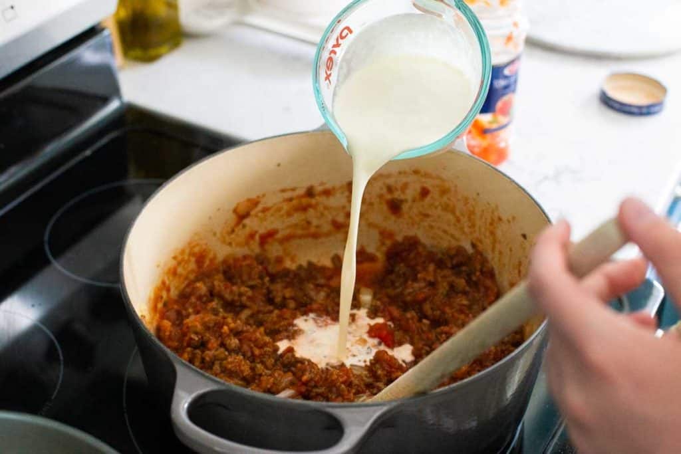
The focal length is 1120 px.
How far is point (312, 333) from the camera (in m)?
0.875
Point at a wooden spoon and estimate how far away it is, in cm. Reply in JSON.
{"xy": [499, 319], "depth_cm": 64.4}
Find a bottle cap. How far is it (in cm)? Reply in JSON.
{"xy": [633, 94], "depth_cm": 106.9}
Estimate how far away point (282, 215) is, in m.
0.930
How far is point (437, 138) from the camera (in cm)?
77.9
